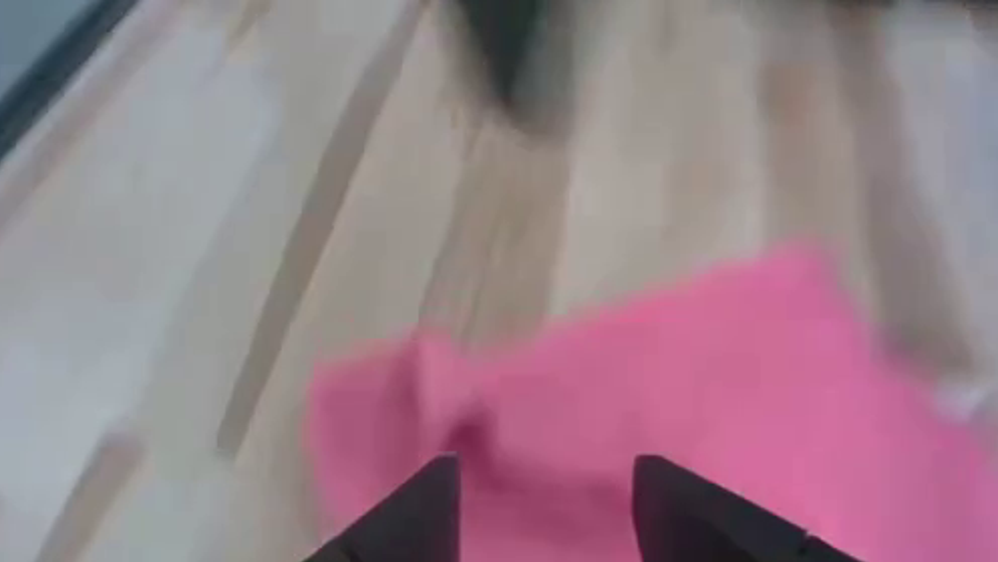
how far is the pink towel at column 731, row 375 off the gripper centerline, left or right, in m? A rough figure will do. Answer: I'd say 0.08 m to the right.
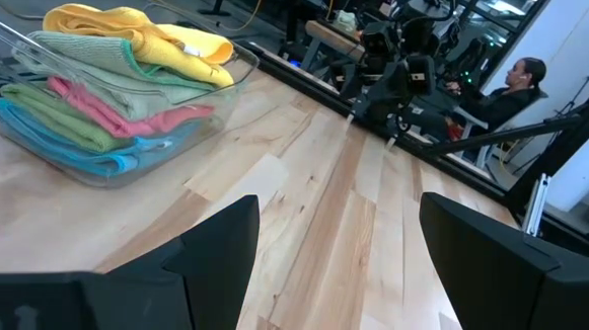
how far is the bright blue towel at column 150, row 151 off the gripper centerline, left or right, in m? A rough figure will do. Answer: I'd say 0.16 m to the left.
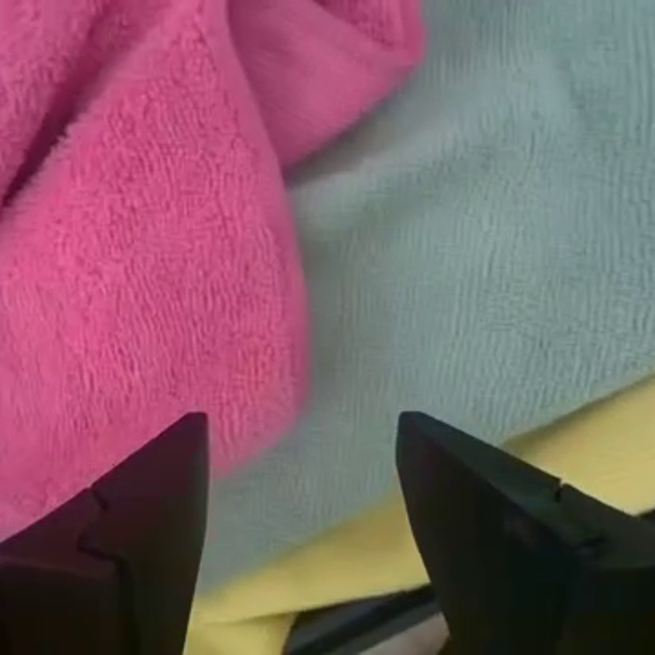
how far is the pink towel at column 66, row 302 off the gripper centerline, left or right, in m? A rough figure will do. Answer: I'd say 0.06 m to the left.
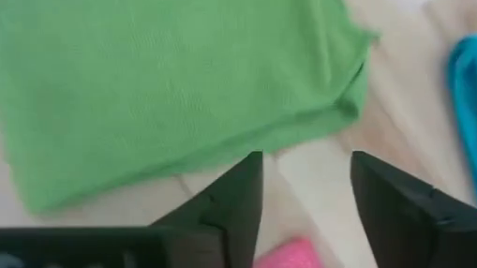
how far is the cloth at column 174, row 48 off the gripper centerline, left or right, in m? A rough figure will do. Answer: I'd say 0.07 m to the left.
